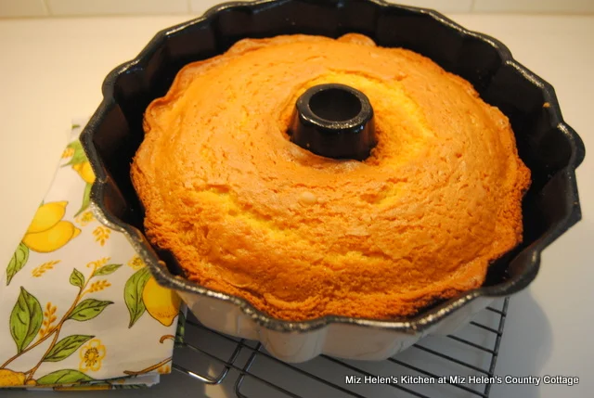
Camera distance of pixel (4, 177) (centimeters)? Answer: 49 centimetres
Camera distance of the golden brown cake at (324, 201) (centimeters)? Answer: 36 centimetres
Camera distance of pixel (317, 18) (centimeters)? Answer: 47 centimetres
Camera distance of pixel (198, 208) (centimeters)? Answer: 37 centimetres
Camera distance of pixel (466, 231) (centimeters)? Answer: 36 centimetres
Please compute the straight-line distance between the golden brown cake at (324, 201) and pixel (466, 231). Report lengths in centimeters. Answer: 8 centimetres
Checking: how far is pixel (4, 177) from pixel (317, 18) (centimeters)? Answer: 25 centimetres
